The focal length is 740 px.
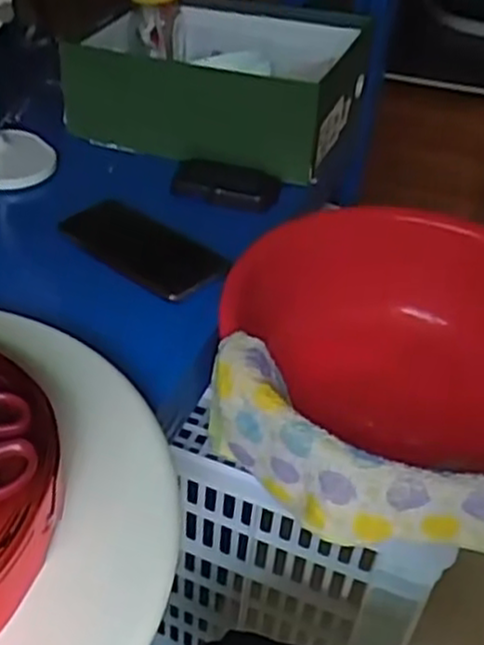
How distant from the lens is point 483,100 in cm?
152.3

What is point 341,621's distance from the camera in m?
0.703

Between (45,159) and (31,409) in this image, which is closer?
(31,409)

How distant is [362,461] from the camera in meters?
0.518

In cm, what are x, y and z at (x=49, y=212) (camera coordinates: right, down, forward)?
(-21.6, -12.3, 82.0)

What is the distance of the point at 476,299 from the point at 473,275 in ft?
0.094

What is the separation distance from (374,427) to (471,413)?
135 millimetres

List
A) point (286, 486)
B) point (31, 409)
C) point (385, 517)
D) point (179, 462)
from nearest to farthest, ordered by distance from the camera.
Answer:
1. point (31, 409)
2. point (385, 517)
3. point (286, 486)
4. point (179, 462)

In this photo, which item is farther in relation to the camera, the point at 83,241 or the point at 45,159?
the point at 45,159

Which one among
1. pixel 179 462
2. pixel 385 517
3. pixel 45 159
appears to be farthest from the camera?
pixel 45 159

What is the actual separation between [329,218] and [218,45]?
0.384 meters

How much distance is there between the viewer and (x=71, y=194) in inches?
32.31

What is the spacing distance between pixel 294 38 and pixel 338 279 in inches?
13.50

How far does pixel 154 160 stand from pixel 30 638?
1.909ft

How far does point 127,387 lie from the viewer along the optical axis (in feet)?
1.743

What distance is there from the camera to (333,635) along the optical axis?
0.717 metres

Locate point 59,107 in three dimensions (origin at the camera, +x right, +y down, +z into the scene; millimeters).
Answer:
(-223, -260, 904)

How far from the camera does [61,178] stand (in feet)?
2.739

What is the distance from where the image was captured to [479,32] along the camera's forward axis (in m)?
1.729

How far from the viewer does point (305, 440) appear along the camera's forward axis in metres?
0.530

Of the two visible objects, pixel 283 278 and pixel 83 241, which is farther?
pixel 283 278

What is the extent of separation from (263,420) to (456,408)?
0.984 ft

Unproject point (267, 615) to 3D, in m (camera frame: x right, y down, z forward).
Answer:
(0.026, 0.301, 0.744)
